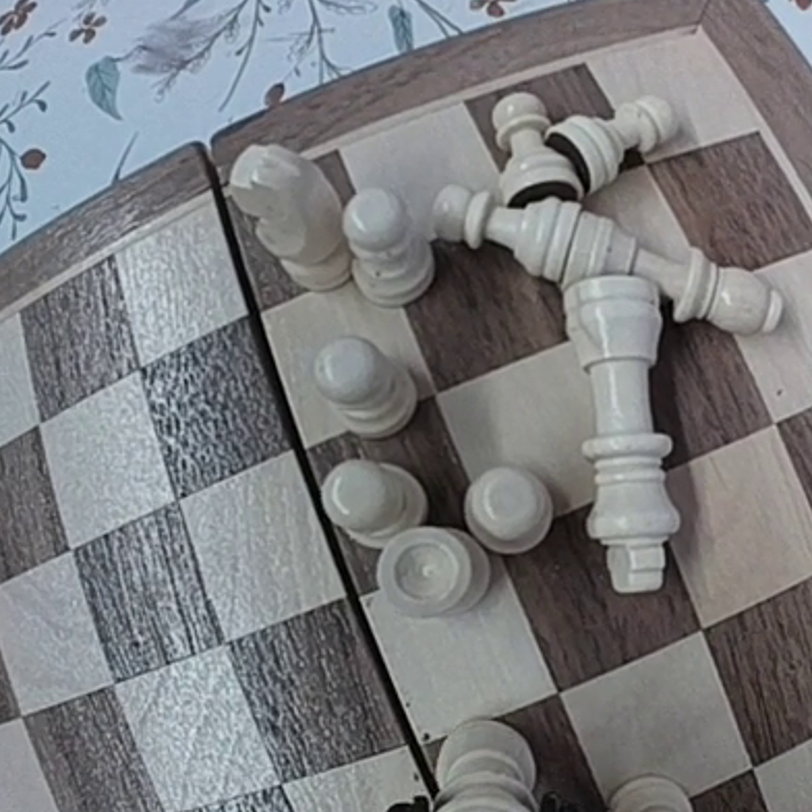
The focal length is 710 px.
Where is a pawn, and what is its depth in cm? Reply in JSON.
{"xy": [369, 390], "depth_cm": 11.1}
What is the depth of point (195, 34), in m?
0.181
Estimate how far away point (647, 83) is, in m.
0.141
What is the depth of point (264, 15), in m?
0.180
